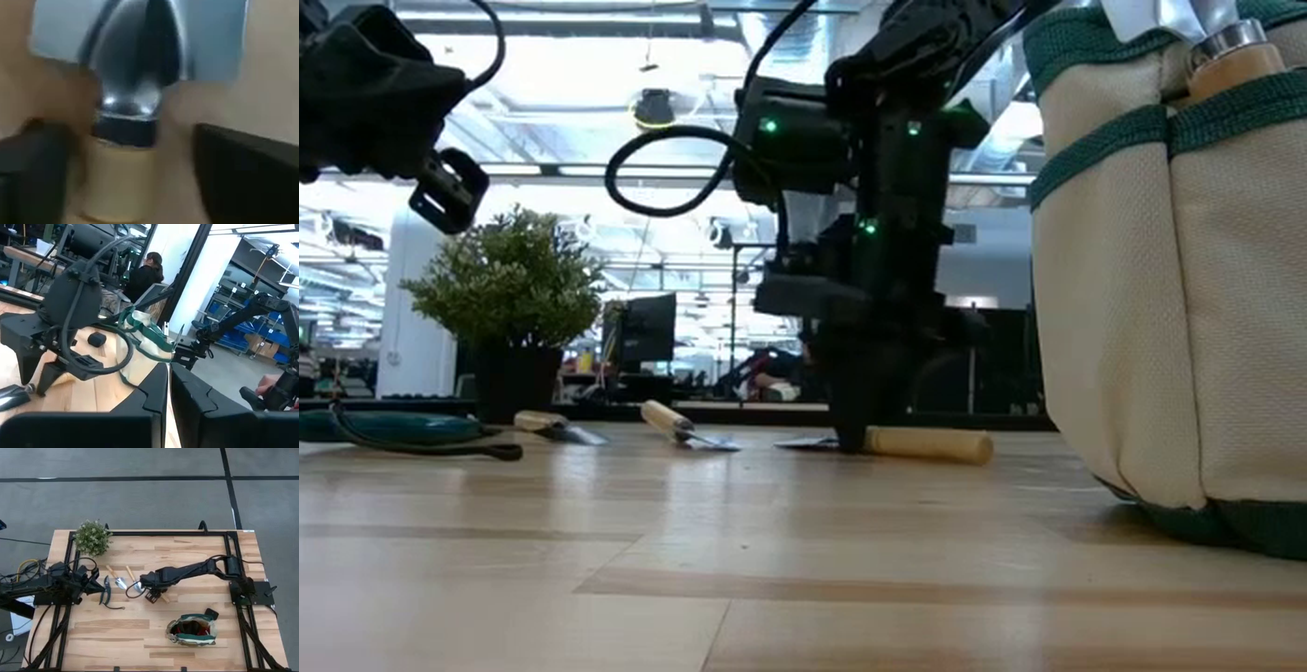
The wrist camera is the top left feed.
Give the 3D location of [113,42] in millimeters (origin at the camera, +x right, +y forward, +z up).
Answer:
(-7, 91, 14)

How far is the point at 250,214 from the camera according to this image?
82 millimetres

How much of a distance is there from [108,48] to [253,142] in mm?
33

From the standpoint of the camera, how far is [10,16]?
9.1cm

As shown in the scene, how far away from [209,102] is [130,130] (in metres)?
0.018

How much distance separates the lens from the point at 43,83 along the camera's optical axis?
0.316ft

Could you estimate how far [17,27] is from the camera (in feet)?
0.302

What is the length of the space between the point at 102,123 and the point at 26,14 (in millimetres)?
28

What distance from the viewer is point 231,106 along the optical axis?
4.01 inches

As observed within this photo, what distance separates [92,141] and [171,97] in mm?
19

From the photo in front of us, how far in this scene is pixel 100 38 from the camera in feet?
0.299

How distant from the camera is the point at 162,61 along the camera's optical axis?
9.4 centimetres

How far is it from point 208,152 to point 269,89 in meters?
0.021

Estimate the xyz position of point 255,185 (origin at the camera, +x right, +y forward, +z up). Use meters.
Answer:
(0.017, 0.080, -0.012)

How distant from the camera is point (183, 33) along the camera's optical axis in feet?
0.305

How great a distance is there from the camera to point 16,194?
0.202ft

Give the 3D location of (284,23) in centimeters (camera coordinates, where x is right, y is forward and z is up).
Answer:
(2.8, 9.8, 1.9)

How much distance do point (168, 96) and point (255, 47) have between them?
2.1 cm
